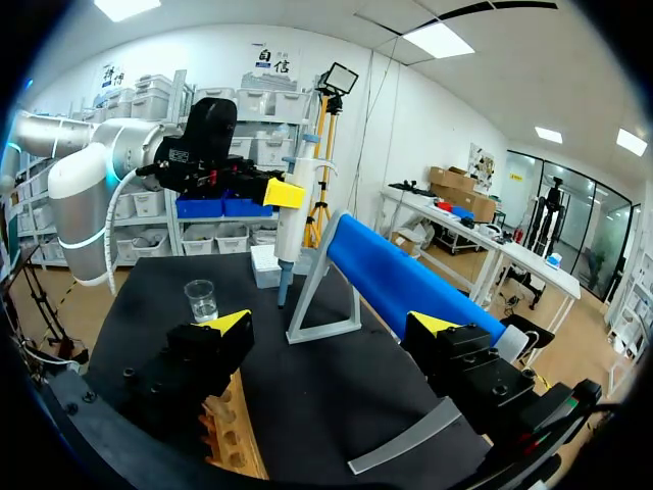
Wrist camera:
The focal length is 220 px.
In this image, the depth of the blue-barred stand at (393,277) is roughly 21.0 cm.
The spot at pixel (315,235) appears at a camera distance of 194.2 cm.
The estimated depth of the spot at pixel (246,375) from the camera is 30.3 cm.
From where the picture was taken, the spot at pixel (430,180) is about 300.1 cm away.
